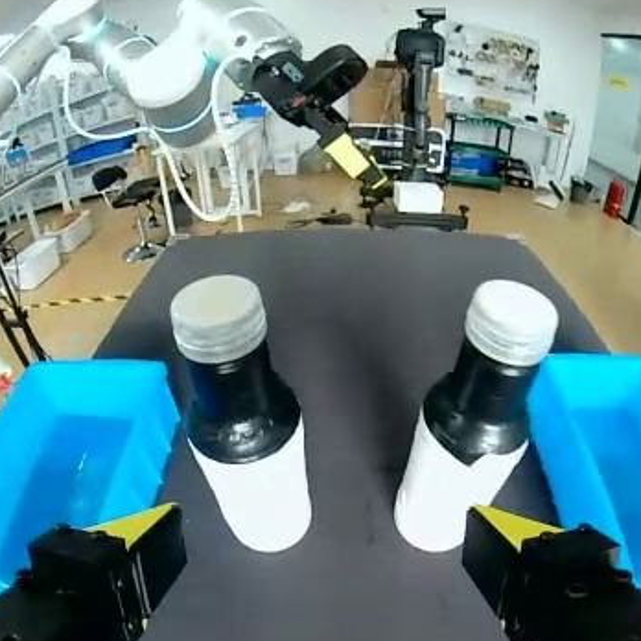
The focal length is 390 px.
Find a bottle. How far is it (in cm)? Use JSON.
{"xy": [470, 437], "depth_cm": 18.2}
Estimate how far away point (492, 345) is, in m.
0.15
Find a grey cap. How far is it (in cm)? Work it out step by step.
Location: (218, 314)
Edges: (174, 328), (265, 310)
Span in the image = sqrt((265 - 174)^2 + (328 - 310)^2) = 93 px
Physical span: about 3.8 cm
Depth = focal length * physical span / span in the image = 390 * 3.8 / 93 = 15.9 cm
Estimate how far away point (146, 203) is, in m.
2.54
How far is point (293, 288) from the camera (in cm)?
52.5
